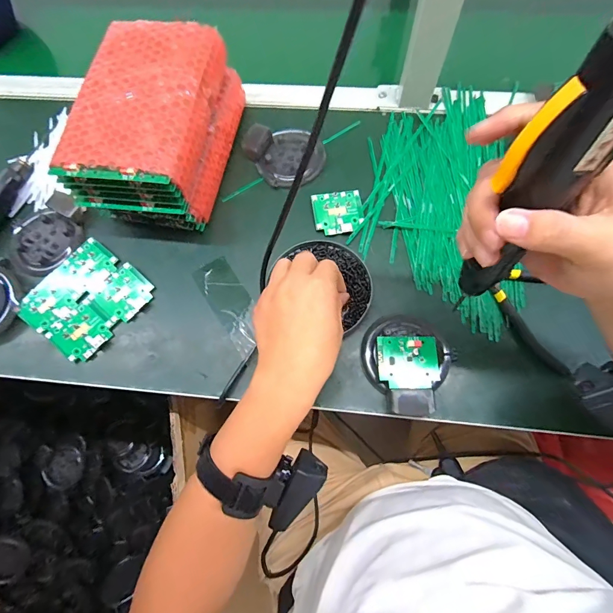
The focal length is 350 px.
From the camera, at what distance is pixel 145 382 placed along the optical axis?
0.379 metres

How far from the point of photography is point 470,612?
25.7 centimetres

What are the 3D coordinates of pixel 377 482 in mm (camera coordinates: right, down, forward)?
(100, 246, 490)

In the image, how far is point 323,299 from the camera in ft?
0.976

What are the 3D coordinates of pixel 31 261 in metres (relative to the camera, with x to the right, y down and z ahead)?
(-0.335, -0.055, 0.425)

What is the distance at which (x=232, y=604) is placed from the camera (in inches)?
19.69

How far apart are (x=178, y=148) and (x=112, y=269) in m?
0.169

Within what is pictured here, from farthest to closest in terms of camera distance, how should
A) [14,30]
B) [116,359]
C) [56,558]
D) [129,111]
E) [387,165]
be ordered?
[56,558] > [14,30] > [387,165] > [116,359] > [129,111]

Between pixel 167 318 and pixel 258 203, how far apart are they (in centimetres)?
18.0

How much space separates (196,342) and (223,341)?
32 millimetres

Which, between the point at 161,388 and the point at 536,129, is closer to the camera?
the point at 536,129

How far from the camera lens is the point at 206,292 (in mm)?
406

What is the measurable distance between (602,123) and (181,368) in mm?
381

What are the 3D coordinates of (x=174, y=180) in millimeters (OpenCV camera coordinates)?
(-127, -121, 338)

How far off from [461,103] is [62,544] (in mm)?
1095

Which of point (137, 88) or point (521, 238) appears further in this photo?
point (137, 88)

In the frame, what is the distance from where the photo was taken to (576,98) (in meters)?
0.148

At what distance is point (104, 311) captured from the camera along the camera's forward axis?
397mm

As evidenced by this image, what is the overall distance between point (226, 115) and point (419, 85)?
0.811ft

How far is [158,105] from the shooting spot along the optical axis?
352mm

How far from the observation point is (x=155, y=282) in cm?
41.1

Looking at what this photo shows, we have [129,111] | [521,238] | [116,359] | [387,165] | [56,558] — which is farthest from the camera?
[56,558]

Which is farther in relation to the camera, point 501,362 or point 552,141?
point 501,362
